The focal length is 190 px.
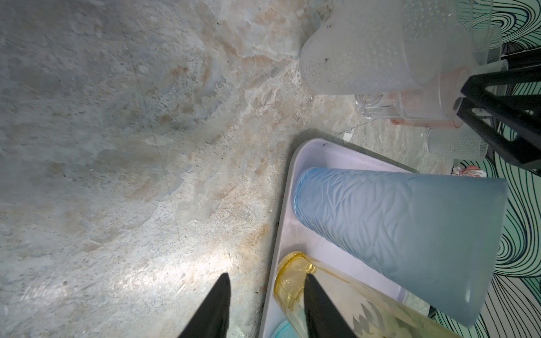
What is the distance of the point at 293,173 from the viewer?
19.1 centimetres

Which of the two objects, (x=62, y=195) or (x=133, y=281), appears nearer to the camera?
(x=62, y=195)

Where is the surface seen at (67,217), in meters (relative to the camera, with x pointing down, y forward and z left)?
(0.025, 0.116, 0.122)

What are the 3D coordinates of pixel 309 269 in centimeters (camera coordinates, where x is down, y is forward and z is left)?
(9.3, 19.6, -4.4)

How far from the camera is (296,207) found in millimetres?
206

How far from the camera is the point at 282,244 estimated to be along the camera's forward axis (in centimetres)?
21.2

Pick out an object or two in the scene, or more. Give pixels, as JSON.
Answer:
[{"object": "amber glass", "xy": [380, 310]}]

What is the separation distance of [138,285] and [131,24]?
0.168 m

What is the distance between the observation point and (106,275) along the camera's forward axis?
0.131 m

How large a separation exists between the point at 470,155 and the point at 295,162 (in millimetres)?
383

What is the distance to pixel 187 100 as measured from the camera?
0.473 ft

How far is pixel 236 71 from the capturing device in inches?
6.37

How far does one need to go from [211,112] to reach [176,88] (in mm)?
29

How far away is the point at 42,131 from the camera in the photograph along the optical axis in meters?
0.106

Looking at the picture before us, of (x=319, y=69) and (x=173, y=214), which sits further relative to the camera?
(x=319, y=69)

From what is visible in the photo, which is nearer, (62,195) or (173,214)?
(62,195)

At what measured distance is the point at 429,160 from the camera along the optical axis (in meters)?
0.425

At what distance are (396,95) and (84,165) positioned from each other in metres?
0.281
